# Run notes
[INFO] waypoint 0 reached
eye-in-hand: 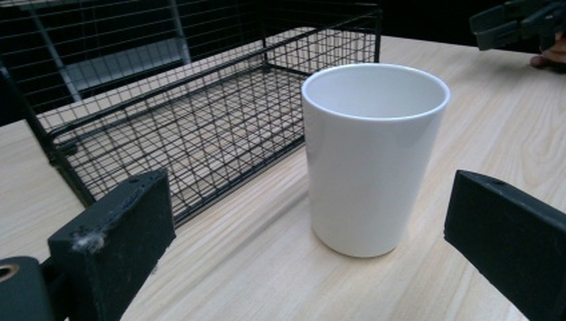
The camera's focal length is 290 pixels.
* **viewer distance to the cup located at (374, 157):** 13.1cm.
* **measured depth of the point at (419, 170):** 14.4cm.
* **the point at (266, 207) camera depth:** 22.4cm.
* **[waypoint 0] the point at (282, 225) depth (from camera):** 20.9cm.
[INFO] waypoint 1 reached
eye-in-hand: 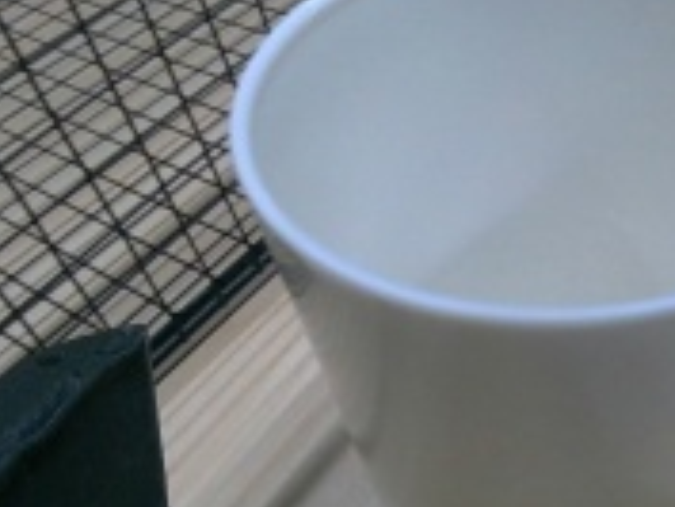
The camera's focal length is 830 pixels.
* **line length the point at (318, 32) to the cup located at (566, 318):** 5.9cm.
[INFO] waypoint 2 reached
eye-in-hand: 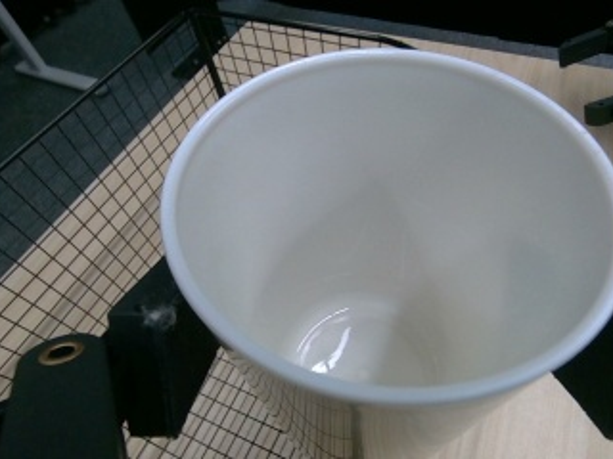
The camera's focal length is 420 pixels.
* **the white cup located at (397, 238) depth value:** 11.1cm.
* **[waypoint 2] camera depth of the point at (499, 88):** 6.7cm.
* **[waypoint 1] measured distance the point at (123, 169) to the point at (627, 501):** 20.6cm.
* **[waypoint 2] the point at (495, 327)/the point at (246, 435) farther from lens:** The point at (246, 435).
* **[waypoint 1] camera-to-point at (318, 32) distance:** 11.0cm.
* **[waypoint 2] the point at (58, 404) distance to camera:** 5.4cm.
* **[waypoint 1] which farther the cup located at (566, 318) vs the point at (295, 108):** The point at (295, 108).
